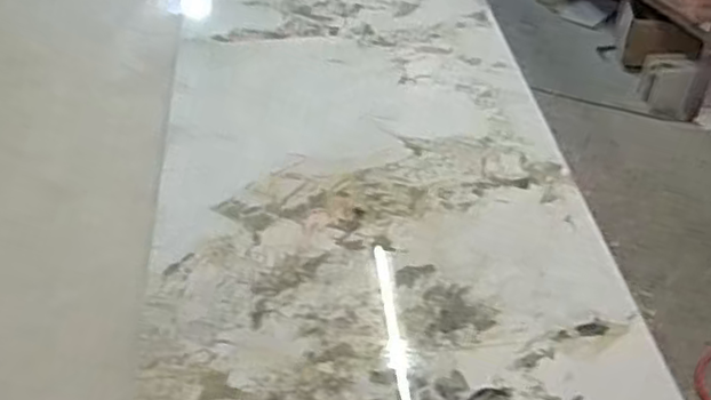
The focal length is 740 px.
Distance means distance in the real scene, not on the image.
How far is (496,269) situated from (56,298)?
1.868ft

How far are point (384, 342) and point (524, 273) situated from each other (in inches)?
8.47

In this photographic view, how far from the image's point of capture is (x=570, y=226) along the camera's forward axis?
1009 mm

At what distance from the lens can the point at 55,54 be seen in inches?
57.00

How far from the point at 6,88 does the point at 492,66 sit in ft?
2.79

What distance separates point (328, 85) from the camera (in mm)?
1311

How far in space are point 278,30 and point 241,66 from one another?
0.16 metres

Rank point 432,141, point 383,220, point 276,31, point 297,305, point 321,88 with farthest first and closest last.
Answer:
1. point 276,31
2. point 321,88
3. point 432,141
4. point 383,220
5. point 297,305

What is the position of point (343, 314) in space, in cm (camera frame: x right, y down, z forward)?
(-1.4, 14.2, 89.9)

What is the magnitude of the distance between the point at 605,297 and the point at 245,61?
2.531 ft

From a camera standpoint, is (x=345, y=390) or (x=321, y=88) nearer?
(x=345, y=390)

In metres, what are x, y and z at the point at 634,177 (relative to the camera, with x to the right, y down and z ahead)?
(1.030, -0.077, 2.715)

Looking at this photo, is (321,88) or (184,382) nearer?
(184,382)

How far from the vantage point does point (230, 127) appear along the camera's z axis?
1.20m

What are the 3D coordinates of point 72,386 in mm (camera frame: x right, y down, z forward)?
(-323, 215, 844)

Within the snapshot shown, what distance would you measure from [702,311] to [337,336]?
64.25 inches

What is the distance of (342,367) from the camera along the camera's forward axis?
83.4 centimetres

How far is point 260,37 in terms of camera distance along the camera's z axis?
57.68 inches

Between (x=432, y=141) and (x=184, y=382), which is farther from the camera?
(x=432, y=141)

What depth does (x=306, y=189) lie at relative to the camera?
1090 mm

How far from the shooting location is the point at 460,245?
98.5cm

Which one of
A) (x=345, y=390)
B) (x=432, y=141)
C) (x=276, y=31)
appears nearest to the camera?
(x=345, y=390)

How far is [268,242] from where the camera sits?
3.301 feet
